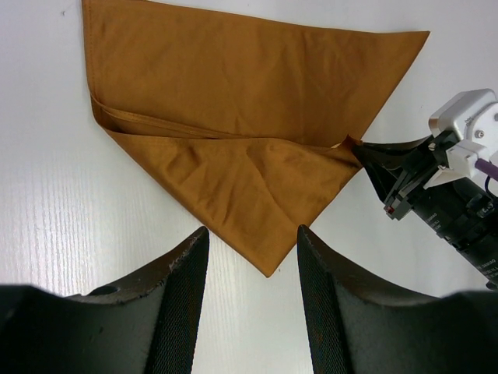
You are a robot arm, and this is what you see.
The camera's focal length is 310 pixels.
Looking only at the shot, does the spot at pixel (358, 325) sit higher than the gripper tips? No.
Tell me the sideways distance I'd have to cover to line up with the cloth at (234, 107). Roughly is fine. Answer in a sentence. Seen from the wrist camera, the cloth at (234, 107) is offset from the fingertips by 20 mm to the left.
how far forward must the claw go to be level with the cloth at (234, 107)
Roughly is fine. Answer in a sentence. Along where the gripper points, the separation between its tips and the cloth at (234, 107) is 220 mm.
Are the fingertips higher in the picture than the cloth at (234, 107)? No.
